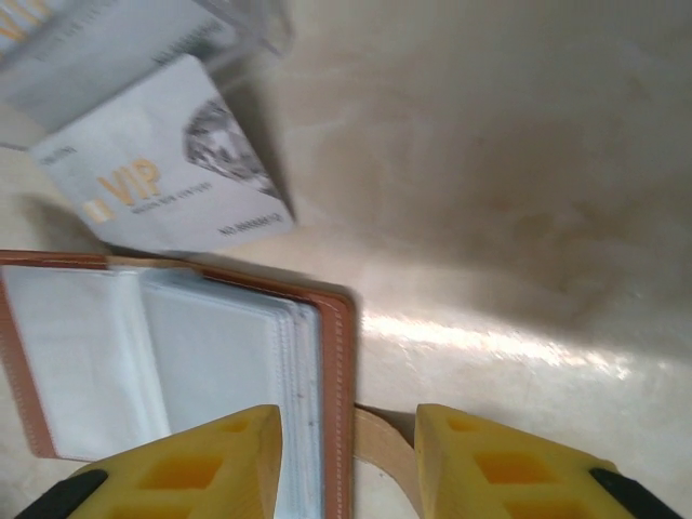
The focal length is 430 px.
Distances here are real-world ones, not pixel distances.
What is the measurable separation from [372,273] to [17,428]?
293mm

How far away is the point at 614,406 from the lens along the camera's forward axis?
0.11 meters

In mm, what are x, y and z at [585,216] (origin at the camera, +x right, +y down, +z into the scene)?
(54, -11, 95)

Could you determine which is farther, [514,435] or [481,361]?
[481,361]

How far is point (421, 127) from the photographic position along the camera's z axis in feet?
0.34

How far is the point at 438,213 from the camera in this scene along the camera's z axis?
0.11 metres

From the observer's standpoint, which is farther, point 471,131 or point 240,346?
point 240,346

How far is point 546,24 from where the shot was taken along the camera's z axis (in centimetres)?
8.6

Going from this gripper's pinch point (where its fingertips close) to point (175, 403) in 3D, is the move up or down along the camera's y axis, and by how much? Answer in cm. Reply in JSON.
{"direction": "down", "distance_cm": 1.9}

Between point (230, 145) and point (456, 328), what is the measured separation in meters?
0.08

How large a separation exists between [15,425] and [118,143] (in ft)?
0.83

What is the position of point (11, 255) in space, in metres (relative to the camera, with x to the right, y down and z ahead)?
(-0.131, -0.003, 0.165)

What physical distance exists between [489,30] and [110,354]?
0.582 feet

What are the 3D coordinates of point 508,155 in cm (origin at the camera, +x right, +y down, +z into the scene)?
(3.7, -2.5, 9.8)

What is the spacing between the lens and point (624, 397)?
4.12 inches

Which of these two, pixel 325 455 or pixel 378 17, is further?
pixel 325 455

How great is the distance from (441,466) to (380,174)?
7.1cm

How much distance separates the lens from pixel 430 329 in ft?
0.40

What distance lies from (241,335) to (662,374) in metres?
0.11

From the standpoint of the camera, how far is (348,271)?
12.7 cm

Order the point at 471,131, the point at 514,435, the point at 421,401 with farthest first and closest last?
the point at 421,401, the point at 471,131, the point at 514,435

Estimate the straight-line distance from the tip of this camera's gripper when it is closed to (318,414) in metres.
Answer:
0.05

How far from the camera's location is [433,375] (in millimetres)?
127

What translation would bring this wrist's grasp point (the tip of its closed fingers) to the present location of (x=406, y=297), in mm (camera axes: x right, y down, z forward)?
(16, -26, 28)

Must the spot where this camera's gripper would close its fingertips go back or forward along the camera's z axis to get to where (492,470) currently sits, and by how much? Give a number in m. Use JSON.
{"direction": "back", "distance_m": 0.023}

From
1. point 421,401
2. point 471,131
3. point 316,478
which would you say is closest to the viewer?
point 471,131

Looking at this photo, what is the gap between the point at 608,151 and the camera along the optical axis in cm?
8.9
